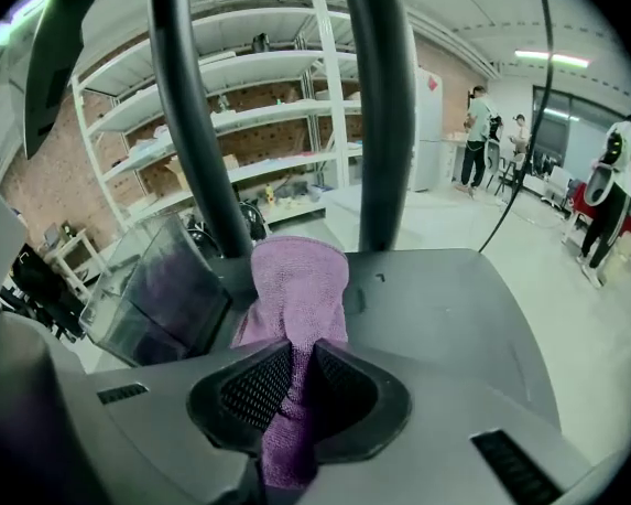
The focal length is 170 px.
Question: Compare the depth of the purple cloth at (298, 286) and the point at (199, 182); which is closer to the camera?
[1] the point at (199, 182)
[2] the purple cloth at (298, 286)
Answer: 2

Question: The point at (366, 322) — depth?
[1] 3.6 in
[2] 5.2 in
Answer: 2

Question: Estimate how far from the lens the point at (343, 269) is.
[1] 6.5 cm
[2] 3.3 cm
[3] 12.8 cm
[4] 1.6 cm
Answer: 3

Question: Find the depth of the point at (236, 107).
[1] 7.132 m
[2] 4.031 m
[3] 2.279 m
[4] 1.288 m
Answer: 4

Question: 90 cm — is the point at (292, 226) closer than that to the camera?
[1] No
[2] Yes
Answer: 1

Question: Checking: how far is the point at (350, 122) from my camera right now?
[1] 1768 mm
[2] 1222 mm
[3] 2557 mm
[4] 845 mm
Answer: 1

